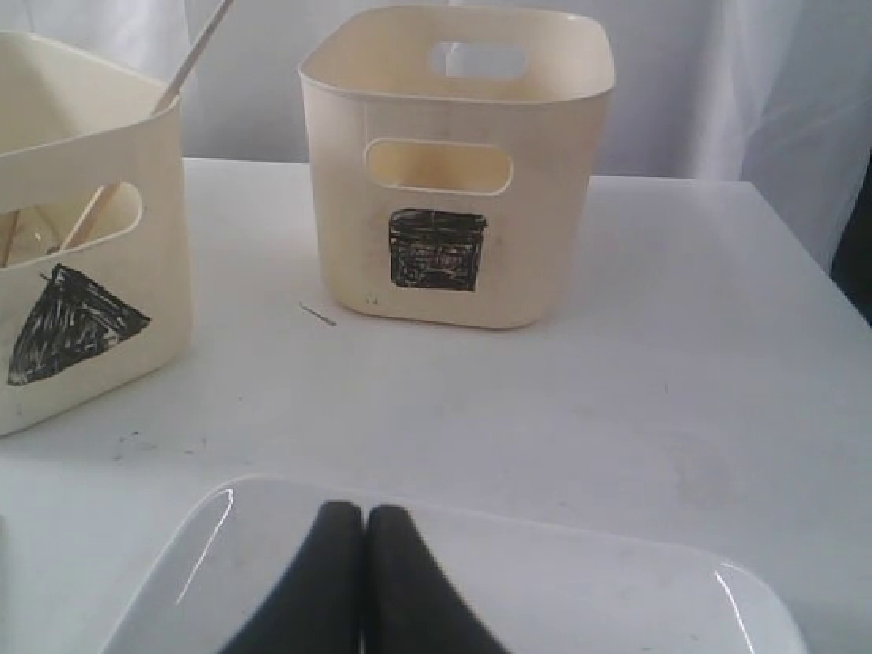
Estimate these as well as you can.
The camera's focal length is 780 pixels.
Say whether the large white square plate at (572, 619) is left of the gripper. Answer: No
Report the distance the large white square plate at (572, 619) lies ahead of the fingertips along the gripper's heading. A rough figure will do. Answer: The large white square plate at (572, 619): 16 centimetres.
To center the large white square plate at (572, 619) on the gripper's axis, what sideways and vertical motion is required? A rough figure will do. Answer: Go 9 centimetres right and 14 centimetres down.
